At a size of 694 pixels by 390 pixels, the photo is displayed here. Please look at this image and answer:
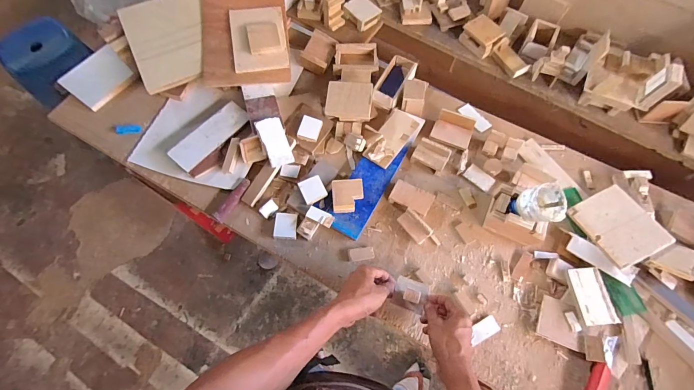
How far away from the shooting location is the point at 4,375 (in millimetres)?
1217

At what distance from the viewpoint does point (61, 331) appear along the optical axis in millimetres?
1280

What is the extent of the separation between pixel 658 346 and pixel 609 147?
19.84 inches

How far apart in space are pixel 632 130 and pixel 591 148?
15.6 centimetres

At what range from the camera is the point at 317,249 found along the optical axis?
671 millimetres

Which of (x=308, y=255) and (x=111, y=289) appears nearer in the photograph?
(x=308, y=255)

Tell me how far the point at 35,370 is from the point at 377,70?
1.580m

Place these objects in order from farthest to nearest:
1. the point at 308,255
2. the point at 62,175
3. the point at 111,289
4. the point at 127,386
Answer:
1. the point at 62,175
2. the point at 111,289
3. the point at 127,386
4. the point at 308,255

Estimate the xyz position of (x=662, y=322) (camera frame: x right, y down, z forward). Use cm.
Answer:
(57.0, 23.0, 60.7)

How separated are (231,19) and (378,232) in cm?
58.2

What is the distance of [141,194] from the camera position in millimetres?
1513

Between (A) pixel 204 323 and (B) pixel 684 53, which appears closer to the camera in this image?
(B) pixel 684 53

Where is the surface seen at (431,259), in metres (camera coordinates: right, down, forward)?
(0.167, 0.129, 0.667)

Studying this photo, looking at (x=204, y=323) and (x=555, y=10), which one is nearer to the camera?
(x=555, y=10)

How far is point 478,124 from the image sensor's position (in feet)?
2.539

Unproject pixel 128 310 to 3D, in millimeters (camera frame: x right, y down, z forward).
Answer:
(-871, 459, 1337)

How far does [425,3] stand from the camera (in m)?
0.865

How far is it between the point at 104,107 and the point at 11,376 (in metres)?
1.171

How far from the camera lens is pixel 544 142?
75.7 cm

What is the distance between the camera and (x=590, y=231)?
65.0cm

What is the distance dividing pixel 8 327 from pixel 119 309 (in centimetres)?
38.5

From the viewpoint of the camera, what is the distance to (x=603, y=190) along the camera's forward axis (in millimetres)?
688

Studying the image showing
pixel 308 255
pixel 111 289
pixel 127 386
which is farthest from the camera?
pixel 111 289
